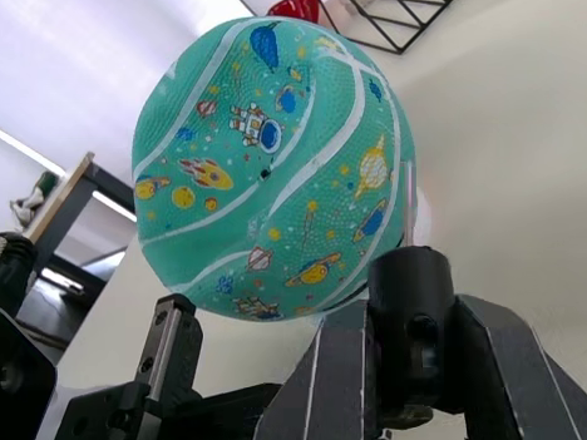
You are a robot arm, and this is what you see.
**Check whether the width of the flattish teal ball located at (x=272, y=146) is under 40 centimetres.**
yes

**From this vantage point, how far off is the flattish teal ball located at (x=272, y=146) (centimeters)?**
approx. 24.5 centimetres

